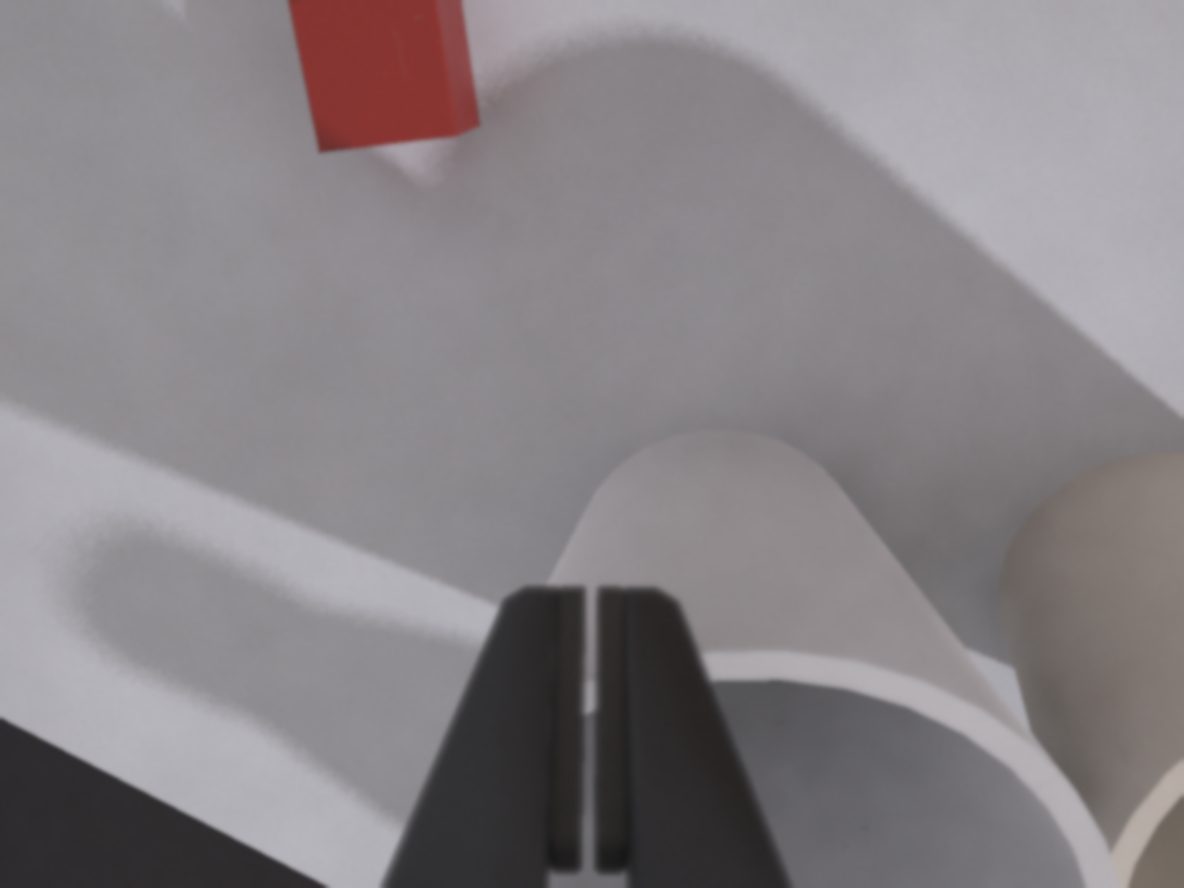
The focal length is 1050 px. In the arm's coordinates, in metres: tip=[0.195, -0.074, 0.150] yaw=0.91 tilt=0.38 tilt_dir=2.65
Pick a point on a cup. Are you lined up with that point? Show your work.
Cup: at (831, 622)
Where the gripper would land: (630, 329)
Error right in the picture ≈ 0.023 m
Error up in the picture ≈ -0.007 m
Picture right, in the arm's axes = (cos(yaw), sin(yaw)) = (cos(0.91), sin(0.91)) = (0.614, 0.790)
Picture up, in the arm's axes = (-sin(yaw), cos(yaw)) = (-0.790, 0.614)
Move = error right · picture right + error up · picture up = 0.023 · (0.614, 0.790) + (-0.007) · (-0.790, 0.614) = (0.020, 0.014) m
Goal = tip + move = (0.195, -0.074) + (0.020, 0.014) = (0.215, -0.060) m
Distance to move = √(0.020² + 0.014²) = 0.024 m
Lined up (within 0.02 m)? 0.024 ≥ 0.02, so no
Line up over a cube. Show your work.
Cube: at (385, 71)
Where the gripper would land: (630, 329)
Error right in the picture ≈ -0.033 m
Error up in the picture ≈ 0.041 m
Picture right, in the arm's axes = (cos(yaw), sin(yaw)) = (cos(0.91), sin(0.91)) = (0.614, 0.790)
Picture up, in the arm's axes = (-sin(yaw), cos(yaw)) = (-0.790, 0.614)
Move = error right · picture right + error up · picture up = -0.033 · (0.614, 0.790) + 0.041 · (-0.790, 0.614) = (-0.053, -0.001) m
Goal = tip + move = (0.195, -0.074) + (-0.053, -0.001) = (0.142, -0.075) m
Distance to move = √((-0.053)² + (-0.001)²) = 0.053 m
Lined up to begin with (within 0.02 m)? 0.053 ≥ 0.02, so no
